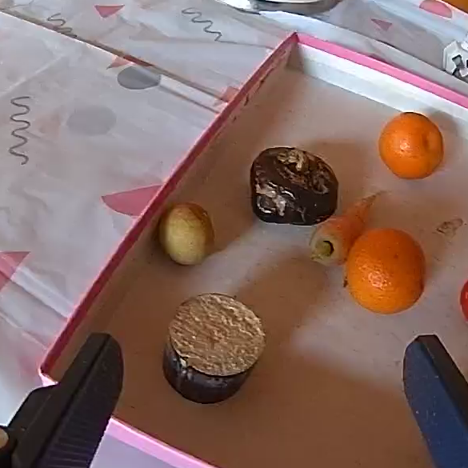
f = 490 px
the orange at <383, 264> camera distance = 20.3 cm
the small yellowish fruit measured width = 2.4 cm
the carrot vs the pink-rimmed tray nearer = the pink-rimmed tray
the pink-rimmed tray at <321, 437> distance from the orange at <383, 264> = 7.6 cm
